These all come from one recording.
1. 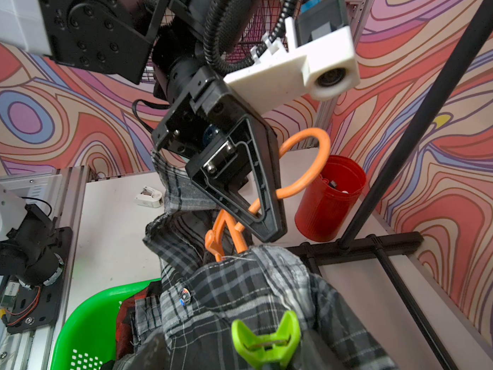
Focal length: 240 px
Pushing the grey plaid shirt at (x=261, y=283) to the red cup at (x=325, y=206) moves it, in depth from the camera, farther
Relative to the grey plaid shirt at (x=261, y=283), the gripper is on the left.
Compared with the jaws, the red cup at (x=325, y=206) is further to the right in the image.
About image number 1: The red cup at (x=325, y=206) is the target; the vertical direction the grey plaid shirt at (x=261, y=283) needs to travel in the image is up.
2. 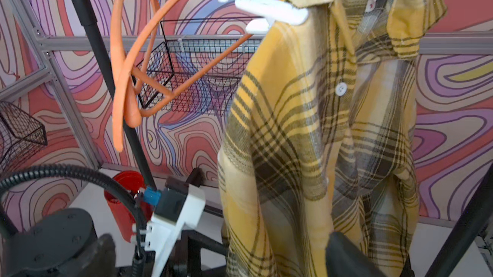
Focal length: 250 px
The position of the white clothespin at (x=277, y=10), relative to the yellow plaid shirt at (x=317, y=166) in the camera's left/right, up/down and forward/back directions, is 3.7 cm left, 10.9 cm up and 2.2 cm back.
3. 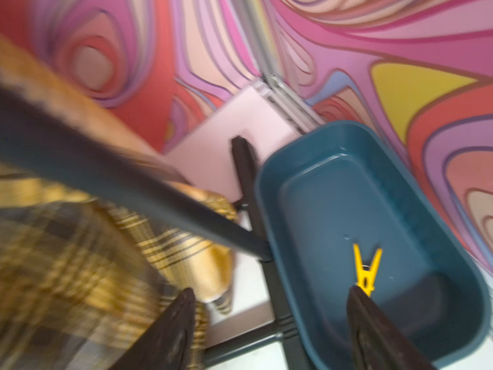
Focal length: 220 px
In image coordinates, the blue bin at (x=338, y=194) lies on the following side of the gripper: right.
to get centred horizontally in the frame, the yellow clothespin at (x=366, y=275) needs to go left.
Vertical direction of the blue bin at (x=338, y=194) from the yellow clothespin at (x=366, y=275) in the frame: up
